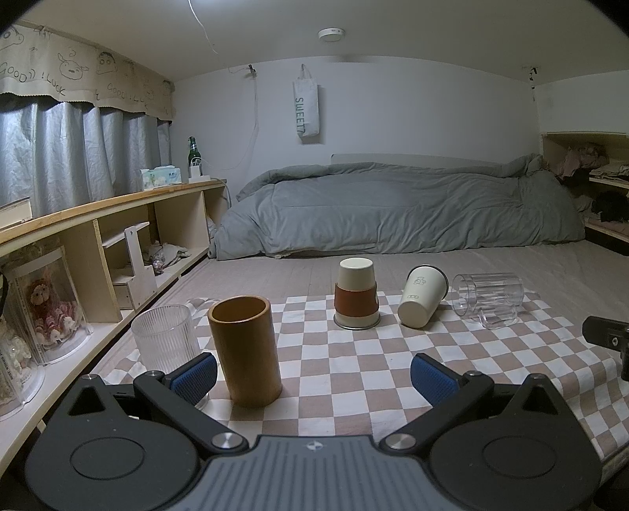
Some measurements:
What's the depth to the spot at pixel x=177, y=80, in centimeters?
Roughly 120.4 centimeters from the viewpoint.
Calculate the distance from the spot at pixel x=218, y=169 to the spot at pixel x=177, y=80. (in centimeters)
Close to 62.2 centimeters.
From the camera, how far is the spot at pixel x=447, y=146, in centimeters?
136.6 centimeters or so.
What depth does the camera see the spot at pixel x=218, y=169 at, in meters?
1.414 meters, roughly.
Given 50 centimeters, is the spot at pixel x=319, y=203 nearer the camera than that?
No
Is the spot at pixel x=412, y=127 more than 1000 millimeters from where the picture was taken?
Yes
